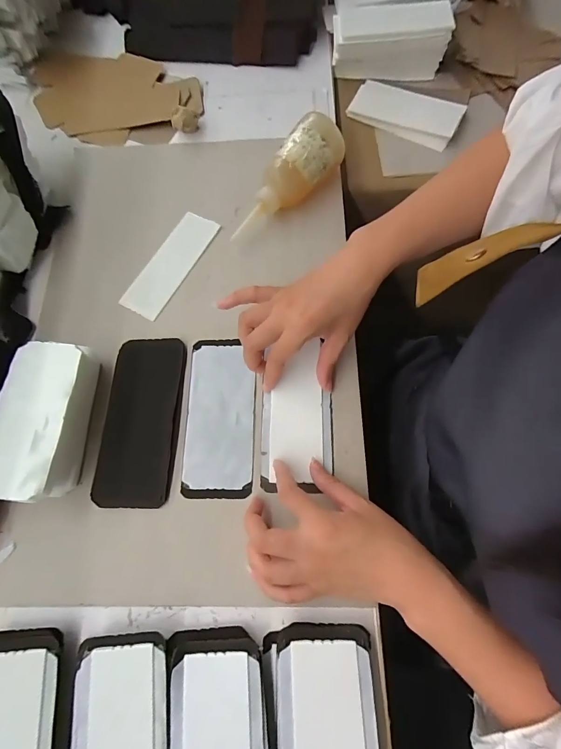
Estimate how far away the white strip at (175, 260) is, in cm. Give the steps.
Endpoints: (204, 218), (135, 312)
Physical size ≈ 14.1 cm
Size in pixels = √((204 − 135)² + (312 − 218)²) = 117 px
Focal length ≈ 360 px
Distance from the camera = focal length × physical size / size in pixels = 360 × 14.1 / 117 = 43.4 cm
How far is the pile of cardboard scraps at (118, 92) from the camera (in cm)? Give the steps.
Endpoints: (33, 98), (203, 103)
Physical size ≈ 24.2 cm
Size in pixels = √((203 − 33)² + (103 − 98)²) = 170 px
Distance from the camera = focal length × physical size / size in pixels = 360 × 24.2 / 170 = 51.2 cm
